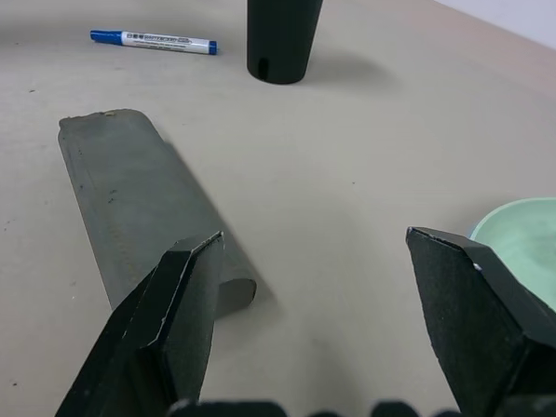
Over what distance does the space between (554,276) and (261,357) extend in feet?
0.546

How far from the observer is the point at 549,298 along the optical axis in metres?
0.190

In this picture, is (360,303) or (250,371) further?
(360,303)

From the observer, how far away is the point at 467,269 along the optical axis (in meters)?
0.074

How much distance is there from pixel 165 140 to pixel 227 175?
0.058 m

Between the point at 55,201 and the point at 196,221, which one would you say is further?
the point at 55,201

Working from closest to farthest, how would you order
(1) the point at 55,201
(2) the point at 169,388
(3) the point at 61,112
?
1. (2) the point at 169,388
2. (1) the point at 55,201
3. (3) the point at 61,112

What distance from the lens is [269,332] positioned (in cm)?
16.2

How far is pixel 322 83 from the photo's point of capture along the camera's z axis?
358 mm

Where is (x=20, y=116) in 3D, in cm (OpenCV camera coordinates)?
(-18.6, -6.6, 25.9)

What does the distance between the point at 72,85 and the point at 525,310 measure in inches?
13.34

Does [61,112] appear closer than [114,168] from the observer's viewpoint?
No

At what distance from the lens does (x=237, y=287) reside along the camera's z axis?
152 mm

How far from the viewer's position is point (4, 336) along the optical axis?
0.481ft

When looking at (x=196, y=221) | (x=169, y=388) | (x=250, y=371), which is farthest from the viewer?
(x=196, y=221)

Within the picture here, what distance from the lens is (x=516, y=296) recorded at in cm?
6.6

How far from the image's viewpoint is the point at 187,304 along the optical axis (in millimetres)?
72

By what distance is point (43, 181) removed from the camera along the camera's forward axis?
21.6 centimetres

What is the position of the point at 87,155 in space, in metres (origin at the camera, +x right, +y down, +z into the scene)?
(-0.105, -0.029, 0.198)

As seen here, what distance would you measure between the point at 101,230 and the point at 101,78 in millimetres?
205

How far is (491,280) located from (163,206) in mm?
146

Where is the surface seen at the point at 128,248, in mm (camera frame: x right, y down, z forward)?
(-64, 17, 156)
